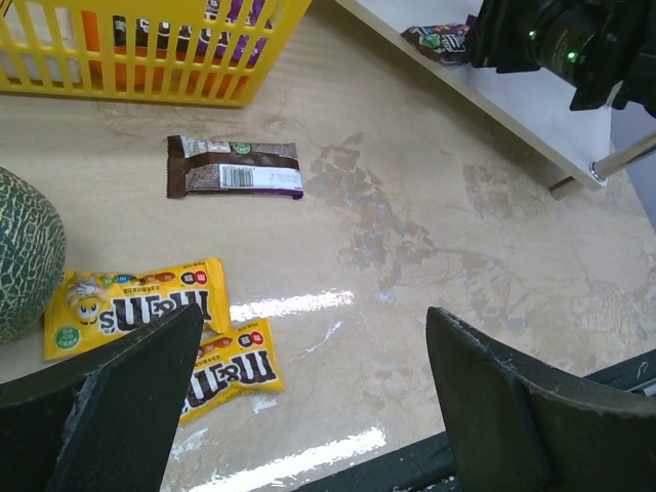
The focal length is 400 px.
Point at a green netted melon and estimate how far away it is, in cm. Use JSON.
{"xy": [33, 240], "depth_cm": 21.9}
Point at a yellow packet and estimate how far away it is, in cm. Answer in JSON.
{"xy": [94, 308], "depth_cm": 28.5}
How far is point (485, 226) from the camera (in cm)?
50.5
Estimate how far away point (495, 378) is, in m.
0.087
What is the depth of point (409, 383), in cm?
38.9
